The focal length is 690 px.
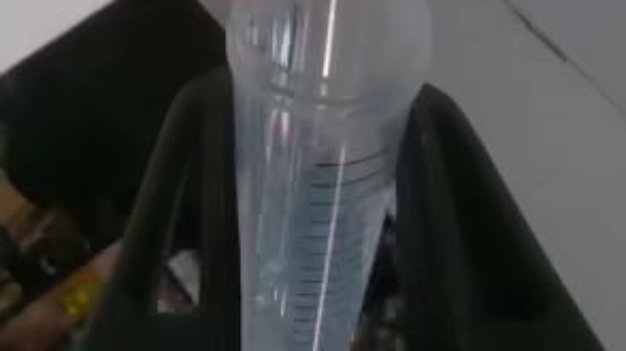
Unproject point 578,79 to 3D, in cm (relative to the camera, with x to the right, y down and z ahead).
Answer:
(15.4, -5.7, 41.4)

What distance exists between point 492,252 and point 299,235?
43 millimetres

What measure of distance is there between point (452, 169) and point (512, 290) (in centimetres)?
2.1

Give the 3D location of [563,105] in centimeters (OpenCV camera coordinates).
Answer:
(15.3, -4.4, 43.7)

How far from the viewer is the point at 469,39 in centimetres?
46.7

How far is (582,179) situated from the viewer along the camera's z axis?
461 millimetres

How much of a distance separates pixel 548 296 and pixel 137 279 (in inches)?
1.93

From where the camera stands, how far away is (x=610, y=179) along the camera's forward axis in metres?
0.443

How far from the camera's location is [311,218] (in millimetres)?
123

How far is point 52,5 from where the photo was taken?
344 millimetres

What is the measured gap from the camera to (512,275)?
0.088m

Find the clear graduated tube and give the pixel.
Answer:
(311, 198)

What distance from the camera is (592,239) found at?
19.03 inches

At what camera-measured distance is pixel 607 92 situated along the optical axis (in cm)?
40.2

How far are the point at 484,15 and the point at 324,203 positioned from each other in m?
0.354
